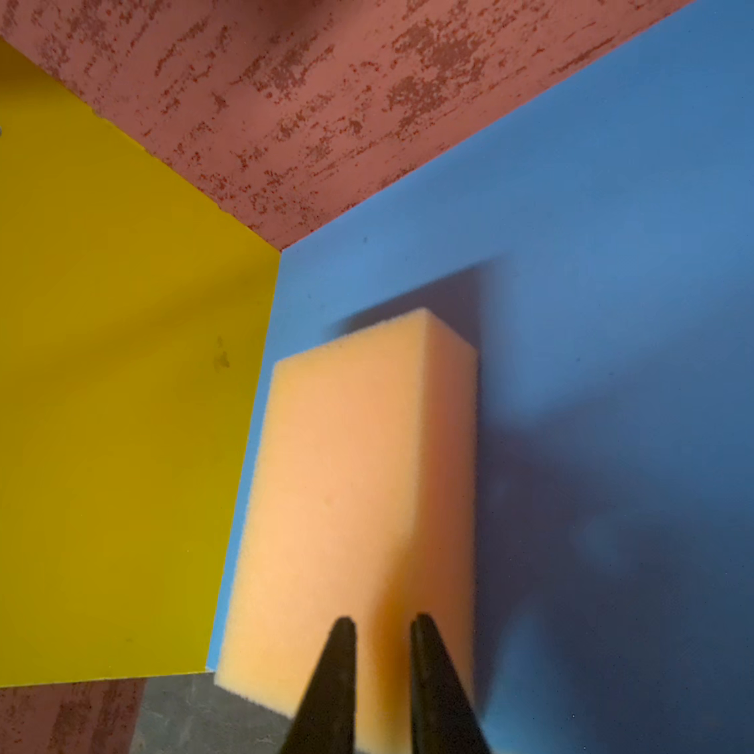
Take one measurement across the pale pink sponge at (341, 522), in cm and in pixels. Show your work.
True span ≈ 7.0 cm
Edge pixels: (248, 505), (472, 547)
Apparent span = √((472 − 248)² + (547 − 505)²) = 228 px
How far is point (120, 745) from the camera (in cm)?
47.4
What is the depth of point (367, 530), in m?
0.110
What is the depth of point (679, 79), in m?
0.136
